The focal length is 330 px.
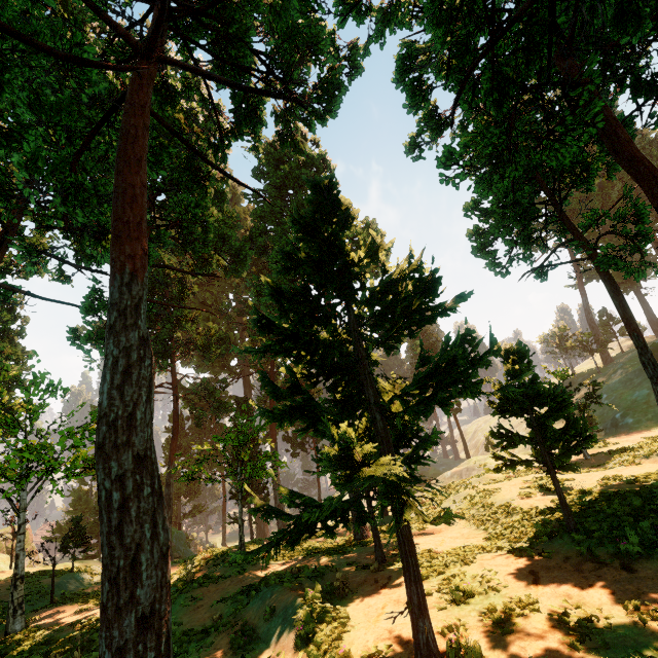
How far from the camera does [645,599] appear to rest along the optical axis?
6812 mm

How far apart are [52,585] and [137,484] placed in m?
22.4

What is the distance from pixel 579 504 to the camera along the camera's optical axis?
13078 mm

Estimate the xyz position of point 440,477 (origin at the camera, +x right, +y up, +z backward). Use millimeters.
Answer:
(12280, -16355, -36219)

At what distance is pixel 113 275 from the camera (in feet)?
21.7

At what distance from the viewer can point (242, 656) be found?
365 inches

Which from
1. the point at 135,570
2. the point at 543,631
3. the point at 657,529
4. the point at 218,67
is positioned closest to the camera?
the point at 135,570

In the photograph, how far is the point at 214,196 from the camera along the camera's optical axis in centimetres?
2281

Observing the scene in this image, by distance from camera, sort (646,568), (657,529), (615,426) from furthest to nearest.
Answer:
1. (615,426)
2. (657,529)
3. (646,568)

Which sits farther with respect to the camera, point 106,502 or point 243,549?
point 243,549

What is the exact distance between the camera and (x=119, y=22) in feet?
70.2

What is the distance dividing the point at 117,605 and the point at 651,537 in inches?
470

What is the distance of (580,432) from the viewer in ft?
33.3

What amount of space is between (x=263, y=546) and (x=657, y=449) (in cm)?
2125

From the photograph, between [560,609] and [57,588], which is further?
[57,588]

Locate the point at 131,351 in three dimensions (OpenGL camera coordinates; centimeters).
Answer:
(-354, -40, -589)

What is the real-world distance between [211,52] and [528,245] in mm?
19313

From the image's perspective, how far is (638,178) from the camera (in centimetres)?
977

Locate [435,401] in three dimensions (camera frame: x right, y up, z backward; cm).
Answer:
(206, -140, -637)

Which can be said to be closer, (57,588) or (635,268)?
(635,268)

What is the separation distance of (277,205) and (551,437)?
19.1 m

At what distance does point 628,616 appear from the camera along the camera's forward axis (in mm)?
6512

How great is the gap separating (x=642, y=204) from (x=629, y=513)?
12.1 metres
